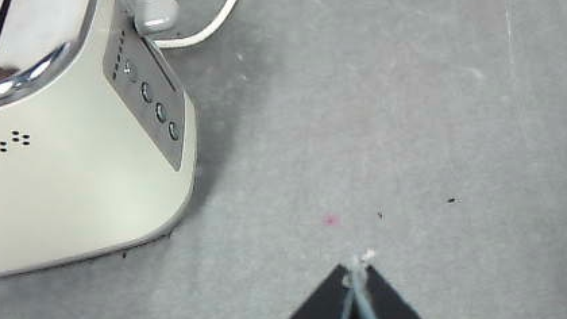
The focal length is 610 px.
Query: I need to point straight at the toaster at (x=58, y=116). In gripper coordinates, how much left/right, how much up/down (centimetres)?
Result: Move 16.8 centimetres left and 2.8 centimetres down.
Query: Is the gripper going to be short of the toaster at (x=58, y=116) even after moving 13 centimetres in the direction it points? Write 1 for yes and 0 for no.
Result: 1
